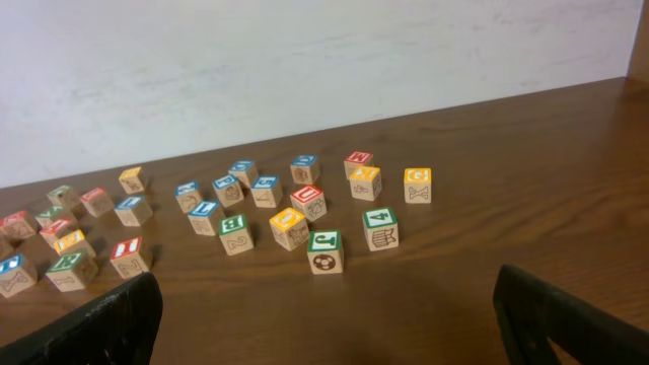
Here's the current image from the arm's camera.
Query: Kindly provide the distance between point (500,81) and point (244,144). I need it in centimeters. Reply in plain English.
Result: Approximately 48.8 centimeters.
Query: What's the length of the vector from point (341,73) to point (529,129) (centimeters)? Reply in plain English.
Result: 31.2 centimeters or so.
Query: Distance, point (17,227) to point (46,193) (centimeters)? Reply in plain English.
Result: Around 17.4 centimeters.
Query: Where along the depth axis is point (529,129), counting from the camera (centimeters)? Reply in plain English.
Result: Close to 49.0 centimeters.
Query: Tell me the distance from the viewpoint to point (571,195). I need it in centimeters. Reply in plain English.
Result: The depth is 35.2 centimeters.
